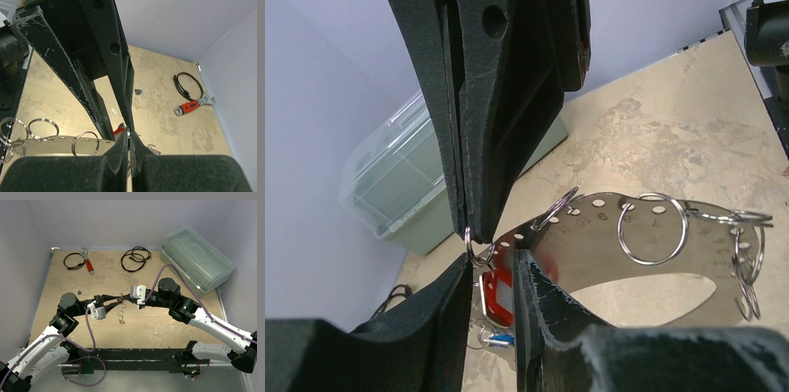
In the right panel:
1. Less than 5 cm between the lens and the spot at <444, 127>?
No.
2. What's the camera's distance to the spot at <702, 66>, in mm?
Its depth is about 598 mm.
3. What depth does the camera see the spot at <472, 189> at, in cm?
Close to 12.9 cm.
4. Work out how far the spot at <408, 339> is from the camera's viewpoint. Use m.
The depth is 0.056 m.
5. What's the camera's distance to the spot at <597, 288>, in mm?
Depth: 458 mm.
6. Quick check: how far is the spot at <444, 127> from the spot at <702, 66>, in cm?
It comes to 60.6 cm.
